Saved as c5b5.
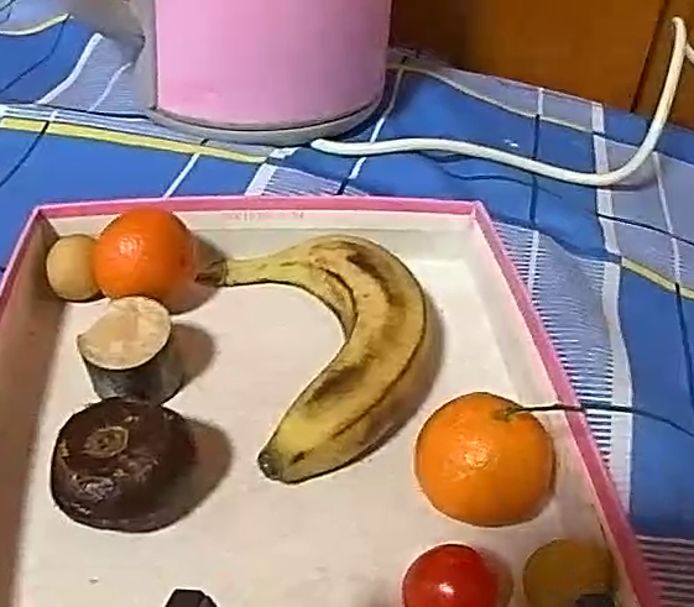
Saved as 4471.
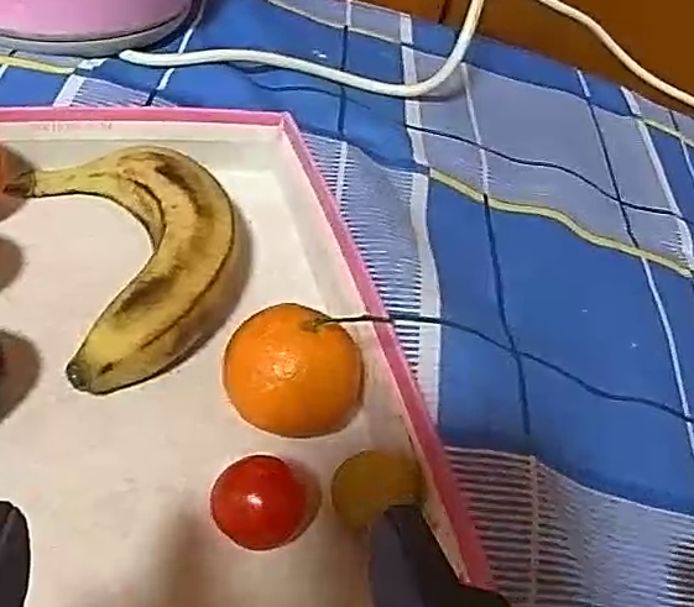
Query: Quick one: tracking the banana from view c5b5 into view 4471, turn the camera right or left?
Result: left
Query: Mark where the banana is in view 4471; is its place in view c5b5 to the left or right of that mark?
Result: right
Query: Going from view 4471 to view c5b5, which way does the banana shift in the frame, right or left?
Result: right
